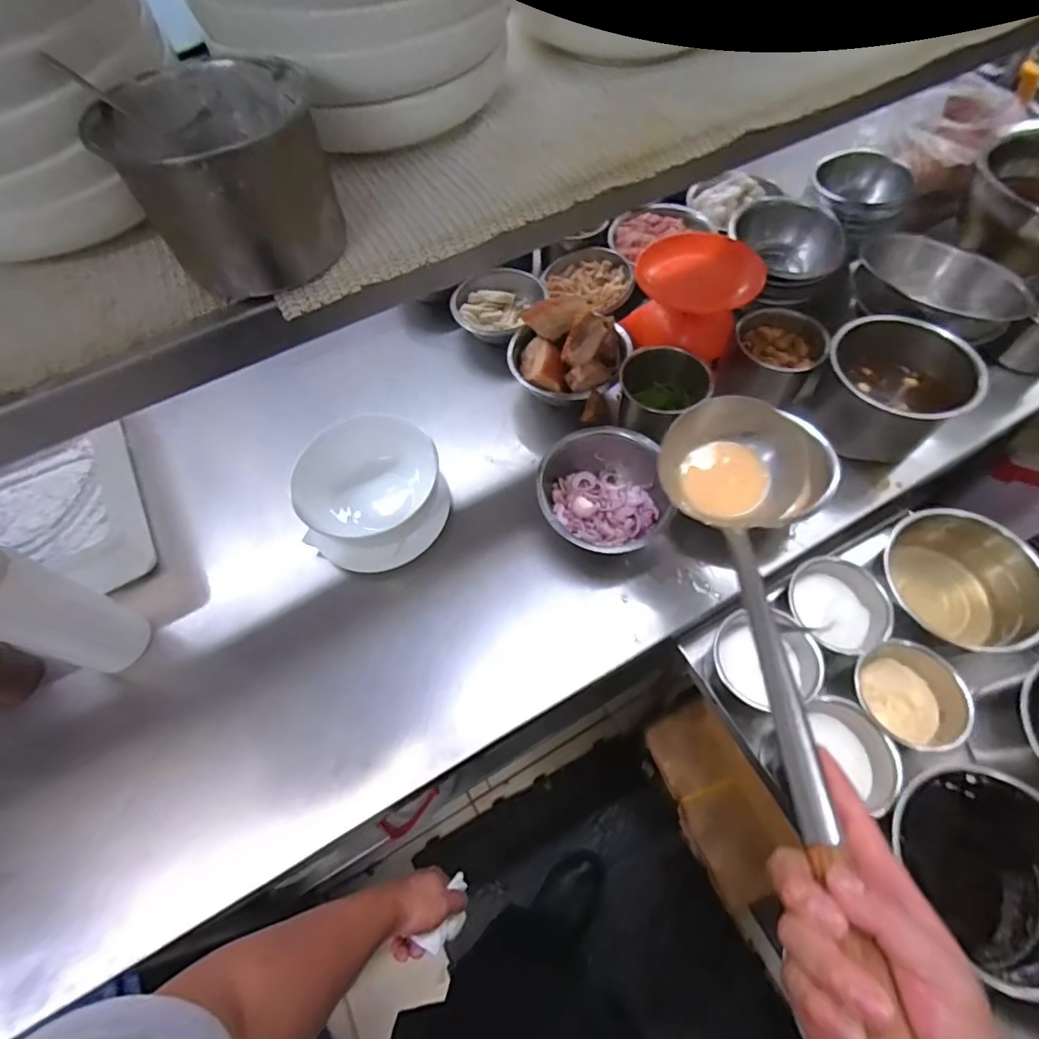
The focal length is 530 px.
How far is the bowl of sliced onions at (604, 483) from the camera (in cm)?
68.6
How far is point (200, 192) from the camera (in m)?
0.28
